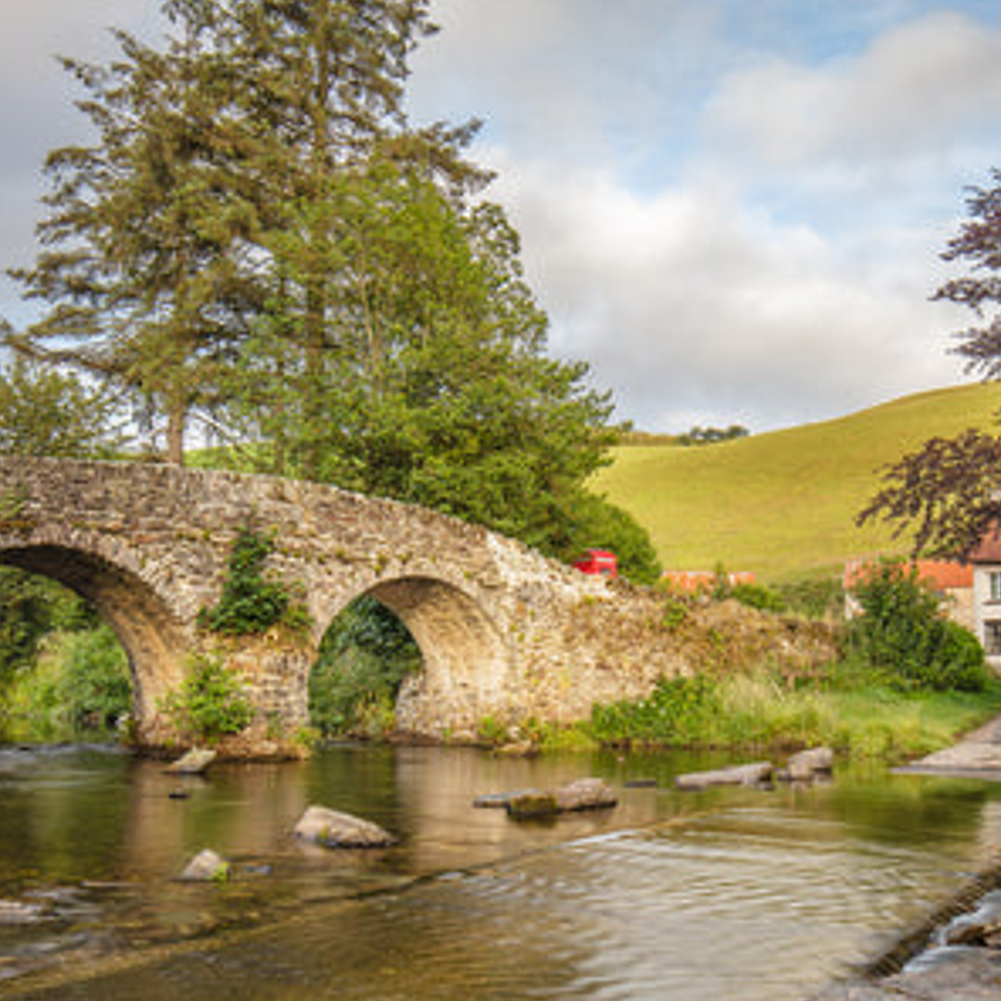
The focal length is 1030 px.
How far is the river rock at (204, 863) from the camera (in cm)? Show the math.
Endpoints: (181, 870), (229, 869)
Physical size ≈ 31.0 cm
Apparent size = sqrt((229 - 181)^2 + (870 - 869)^2) = 48 px
Distance = focal length * physical size / apparent size = 1030 * 31.0 / 48 = 665.2 cm
